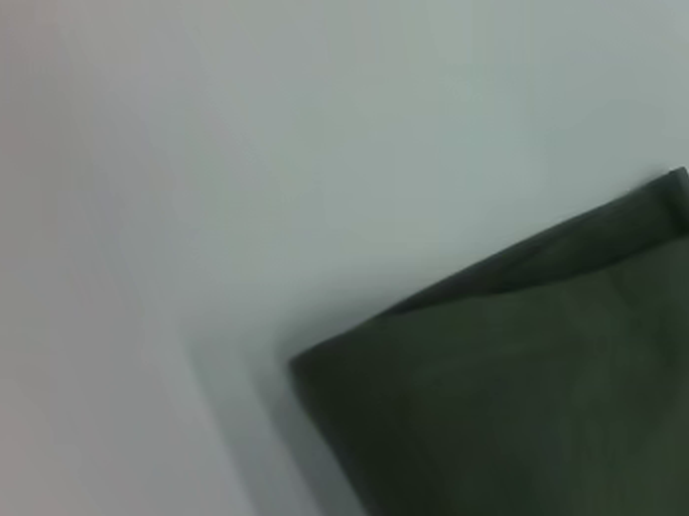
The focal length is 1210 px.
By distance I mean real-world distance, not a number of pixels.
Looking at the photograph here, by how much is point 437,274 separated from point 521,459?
0.071m

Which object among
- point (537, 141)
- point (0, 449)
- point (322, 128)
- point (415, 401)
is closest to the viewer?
point (0, 449)

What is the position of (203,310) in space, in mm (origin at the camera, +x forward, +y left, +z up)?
(307, 35, -13)

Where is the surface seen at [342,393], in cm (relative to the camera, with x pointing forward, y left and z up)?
(30.6, 0.1, -3.5)

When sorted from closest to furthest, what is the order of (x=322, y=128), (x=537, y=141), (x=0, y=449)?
(x=0, y=449)
(x=322, y=128)
(x=537, y=141)

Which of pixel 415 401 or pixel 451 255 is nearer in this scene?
pixel 415 401

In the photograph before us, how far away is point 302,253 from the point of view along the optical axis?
13.23 inches

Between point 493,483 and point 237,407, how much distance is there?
0.227 ft

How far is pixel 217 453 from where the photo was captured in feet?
0.954

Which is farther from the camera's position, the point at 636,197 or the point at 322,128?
the point at 636,197

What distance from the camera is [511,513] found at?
0.309 metres

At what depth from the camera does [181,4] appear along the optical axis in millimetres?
349

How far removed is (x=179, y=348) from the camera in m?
0.297

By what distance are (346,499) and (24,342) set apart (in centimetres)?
9.0

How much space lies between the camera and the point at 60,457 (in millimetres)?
266

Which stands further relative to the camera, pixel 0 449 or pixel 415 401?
pixel 415 401

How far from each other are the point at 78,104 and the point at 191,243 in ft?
0.145

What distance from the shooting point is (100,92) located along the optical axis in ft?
1.040

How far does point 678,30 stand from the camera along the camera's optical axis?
533 mm

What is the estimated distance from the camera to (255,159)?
34.0 centimetres

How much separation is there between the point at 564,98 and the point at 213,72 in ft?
0.526

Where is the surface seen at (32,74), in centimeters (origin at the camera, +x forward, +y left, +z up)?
(30.6, 7.6, 4.5)

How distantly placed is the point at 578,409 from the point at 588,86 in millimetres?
169
